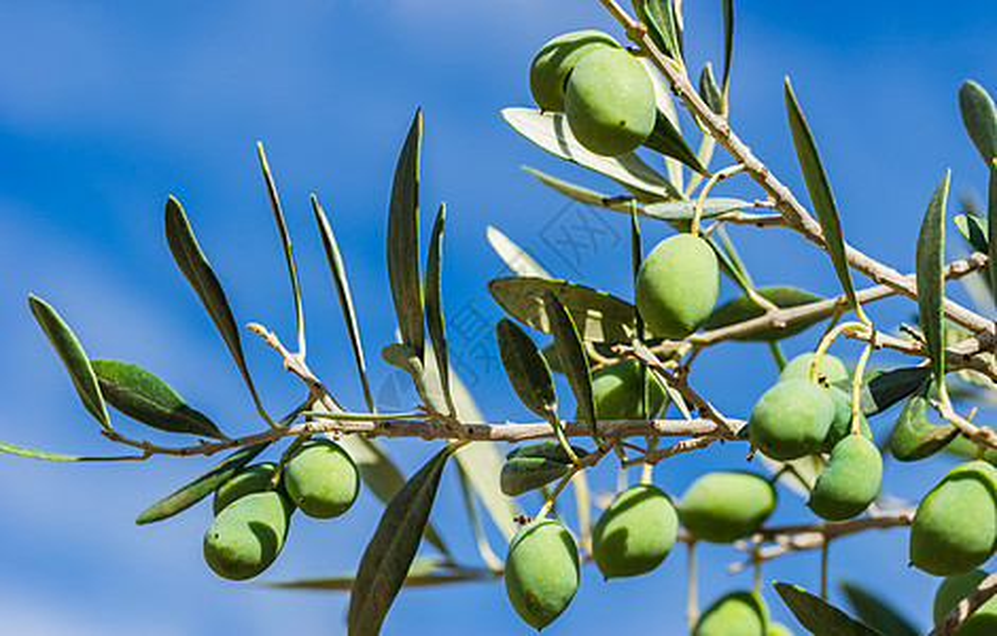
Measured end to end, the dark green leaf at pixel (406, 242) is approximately 52 millimetres.
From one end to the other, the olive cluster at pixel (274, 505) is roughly 35 millimetres.
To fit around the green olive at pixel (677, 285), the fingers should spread 16 millimetres.
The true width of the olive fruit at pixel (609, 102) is 17 millimetres.
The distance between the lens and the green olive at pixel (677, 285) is 325 millimetres.
